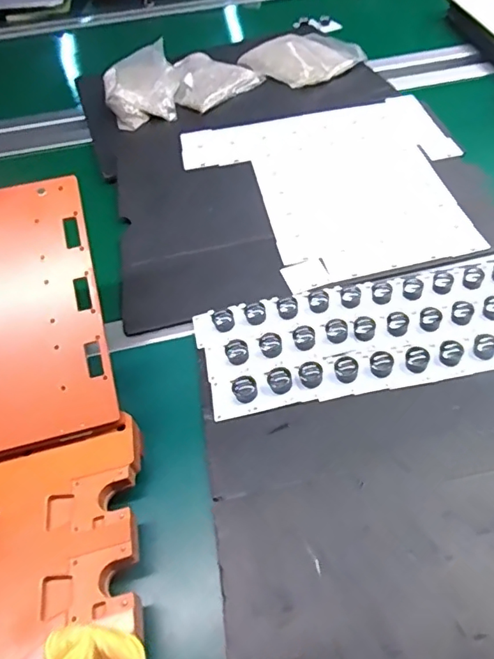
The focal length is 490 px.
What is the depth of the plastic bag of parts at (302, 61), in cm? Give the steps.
Endpoints: (246, 67), (357, 44)
Physical size ≈ 20.3 cm
Size in the image = sqrt((357 - 246)^2 + (67 - 44)^2) = 113 px
Distance from the camera = focal length * physical size / size in the image = 490 * 20.3 / 113 = 88.0 cm
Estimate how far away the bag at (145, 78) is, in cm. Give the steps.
Endpoints: (140, 48), (172, 120)
Physical size ≈ 13.1 cm
Size in the image = sqrt((172 - 140)^2 + (120 - 48)^2) = 79 px
Distance from the camera = focal length * physical size / size in the image = 490 * 13.1 / 79 = 81.3 cm
